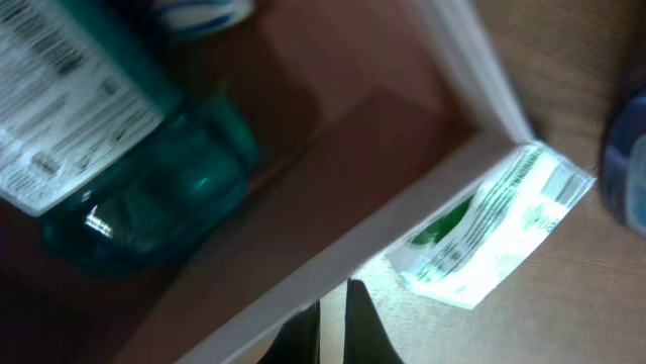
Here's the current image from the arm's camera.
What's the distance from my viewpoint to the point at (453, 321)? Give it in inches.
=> Around 8.3 in.
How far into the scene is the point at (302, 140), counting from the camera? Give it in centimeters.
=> It's about 14.8 cm away.
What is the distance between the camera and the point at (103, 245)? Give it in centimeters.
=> Maybe 12.2 cm.
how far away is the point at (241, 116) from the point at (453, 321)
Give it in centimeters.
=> approx 18.3 cm
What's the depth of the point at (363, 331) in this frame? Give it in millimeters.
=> Around 66 mm.
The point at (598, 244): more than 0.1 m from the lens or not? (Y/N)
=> Y
